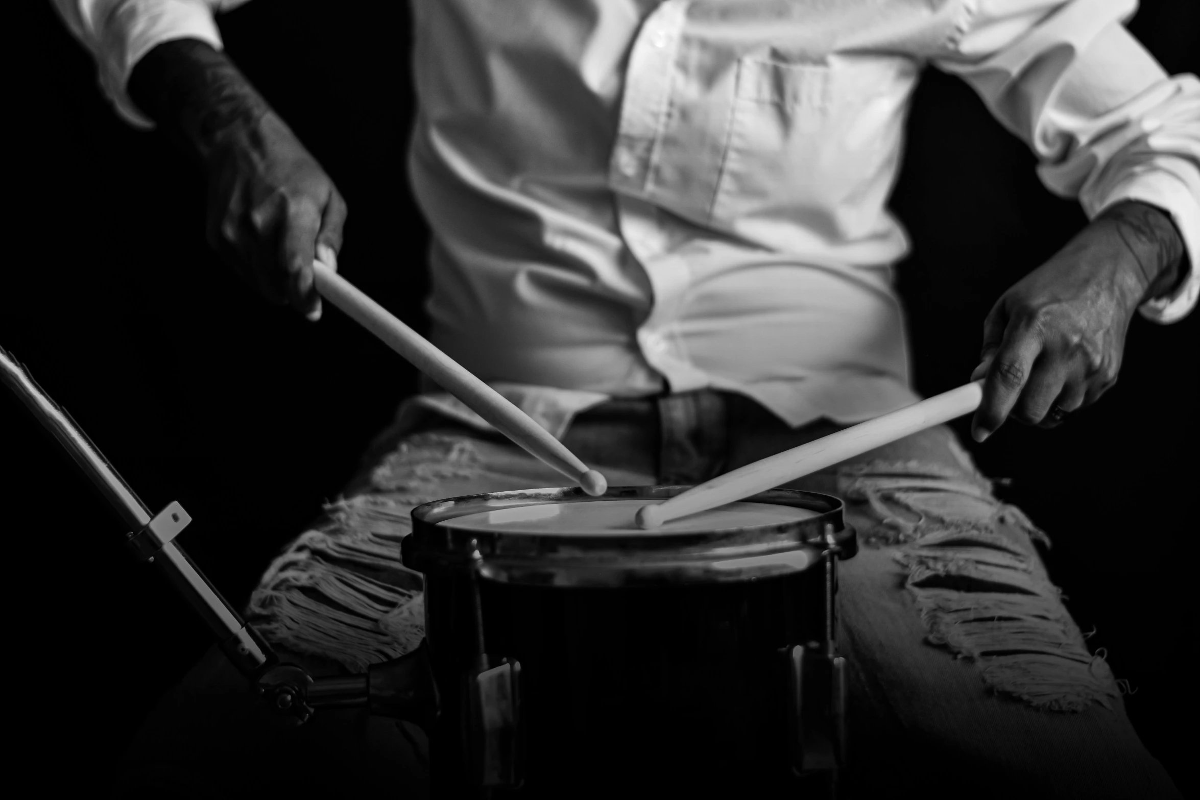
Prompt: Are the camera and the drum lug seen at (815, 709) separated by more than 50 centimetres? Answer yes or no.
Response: yes

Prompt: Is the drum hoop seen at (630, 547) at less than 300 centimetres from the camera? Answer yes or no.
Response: yes

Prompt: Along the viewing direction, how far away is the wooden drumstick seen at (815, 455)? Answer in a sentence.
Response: The distance between the lens and the wooden drumstick seen at (815, 455) is 119 centimetres.

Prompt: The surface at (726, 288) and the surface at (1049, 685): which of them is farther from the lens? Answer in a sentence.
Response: Of the surface at (726, 288) and the surface at (1049, 685), the more distant from the viewpoint is the surface at (726, 288).

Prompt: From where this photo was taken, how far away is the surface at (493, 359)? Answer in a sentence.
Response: The camera depth at the surface at (493, 359) is 161 centimetres.

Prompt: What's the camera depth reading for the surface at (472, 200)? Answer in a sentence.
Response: Looking through the camera, the surface at (472, 200) is about 161 centimetres away.

